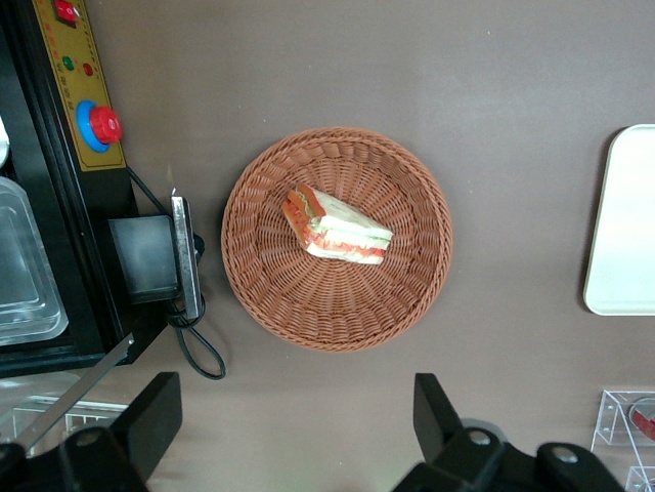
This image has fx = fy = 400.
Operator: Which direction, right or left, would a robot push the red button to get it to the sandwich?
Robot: right
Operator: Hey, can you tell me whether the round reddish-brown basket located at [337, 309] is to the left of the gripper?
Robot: no
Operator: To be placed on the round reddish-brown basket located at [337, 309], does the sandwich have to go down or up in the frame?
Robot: down
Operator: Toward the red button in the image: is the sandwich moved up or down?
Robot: up
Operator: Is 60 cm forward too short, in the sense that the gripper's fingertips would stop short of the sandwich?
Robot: no
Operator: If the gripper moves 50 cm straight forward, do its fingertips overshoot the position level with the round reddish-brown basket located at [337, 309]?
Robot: yes
